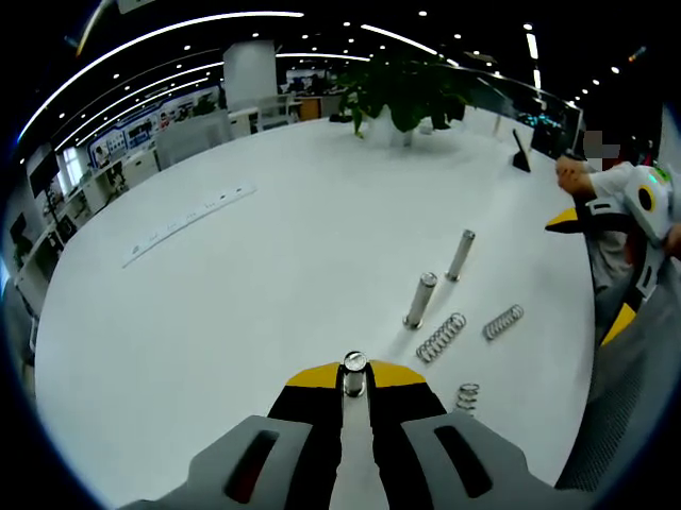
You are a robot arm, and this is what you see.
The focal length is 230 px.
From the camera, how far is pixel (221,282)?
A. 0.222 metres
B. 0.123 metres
A. 0.222 metres
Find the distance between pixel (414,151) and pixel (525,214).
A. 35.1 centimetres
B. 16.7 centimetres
A. 35.1 centimetres
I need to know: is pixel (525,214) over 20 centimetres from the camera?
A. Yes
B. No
A. Yes
